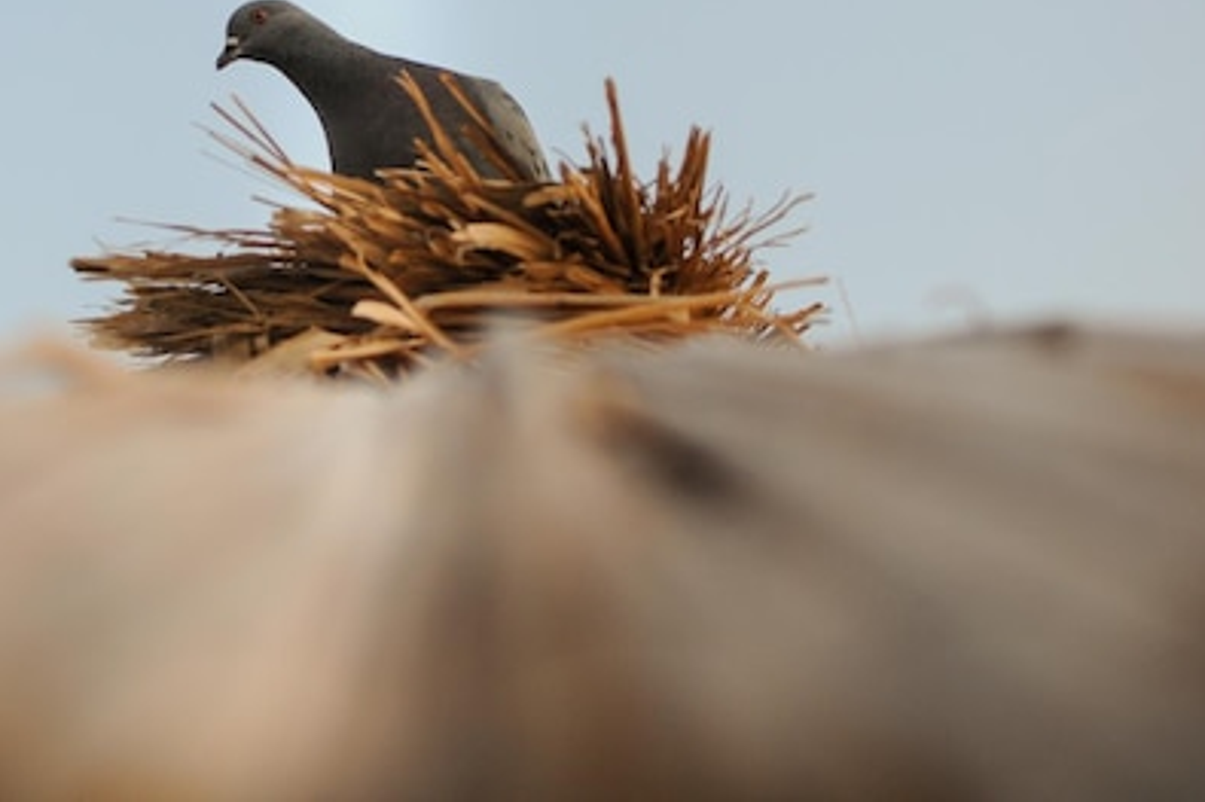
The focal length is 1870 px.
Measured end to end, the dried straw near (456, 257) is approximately 389 mm.
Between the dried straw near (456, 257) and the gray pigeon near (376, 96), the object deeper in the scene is the gray pigeon.
